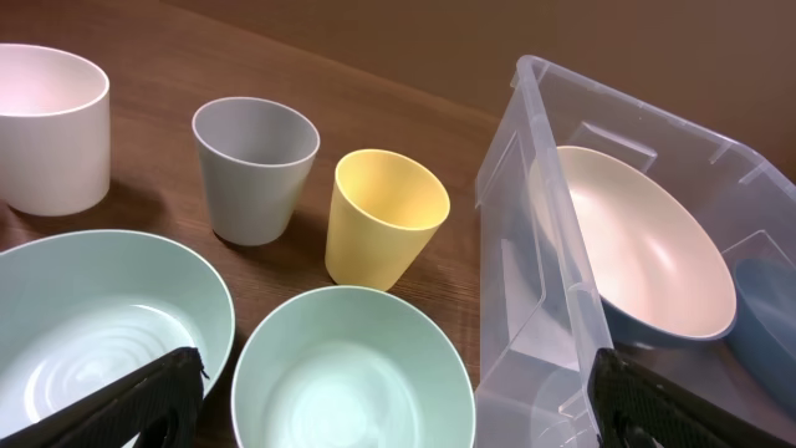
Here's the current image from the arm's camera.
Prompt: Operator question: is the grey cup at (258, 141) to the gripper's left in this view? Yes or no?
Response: yes

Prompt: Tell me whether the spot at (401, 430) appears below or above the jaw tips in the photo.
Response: The spot at (401, 430) appears below the jaw tips in the photo.

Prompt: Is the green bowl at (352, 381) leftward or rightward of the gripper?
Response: Left, judging by the image.

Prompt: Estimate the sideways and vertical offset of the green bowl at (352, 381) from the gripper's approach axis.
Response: To line the gripper up with the green bowl at (352, 381) in its own frame, it should move 27 mm left and 119 mm down.

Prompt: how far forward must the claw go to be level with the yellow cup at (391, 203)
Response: 207 mm in the pointing direction.

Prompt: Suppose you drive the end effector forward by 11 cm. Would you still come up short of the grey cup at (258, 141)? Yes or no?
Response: yes

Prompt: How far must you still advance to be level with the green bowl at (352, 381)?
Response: Approx. 106 mm.

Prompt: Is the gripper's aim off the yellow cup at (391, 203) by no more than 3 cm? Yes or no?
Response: no

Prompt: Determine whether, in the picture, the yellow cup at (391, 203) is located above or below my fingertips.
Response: The yellow cup at (391, 203) appears above the fingertips in the picture.

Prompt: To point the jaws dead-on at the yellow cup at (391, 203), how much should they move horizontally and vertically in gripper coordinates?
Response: It's 6 mm left and 46 mm down in the gripper's frame.

